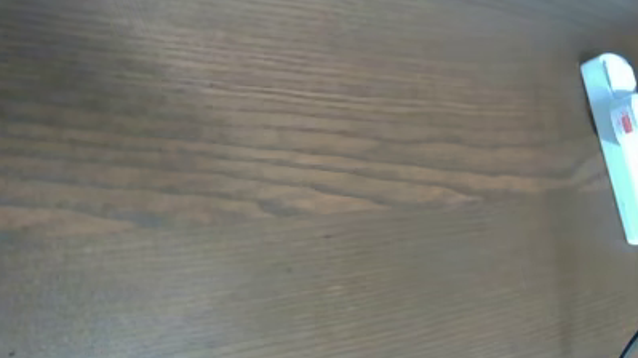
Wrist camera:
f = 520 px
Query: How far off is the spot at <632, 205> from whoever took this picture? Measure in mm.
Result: Approx. 535 millimeters
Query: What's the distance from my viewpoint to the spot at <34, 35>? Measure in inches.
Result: Approx. 12.0 inches
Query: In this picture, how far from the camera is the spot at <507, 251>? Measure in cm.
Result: Approx. 44.9 centimeters
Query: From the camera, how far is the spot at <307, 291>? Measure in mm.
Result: Approx. 344 millimeters
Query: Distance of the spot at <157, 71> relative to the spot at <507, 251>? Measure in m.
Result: Approx. 0.319 meters
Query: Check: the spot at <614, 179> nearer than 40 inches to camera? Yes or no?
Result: Yes
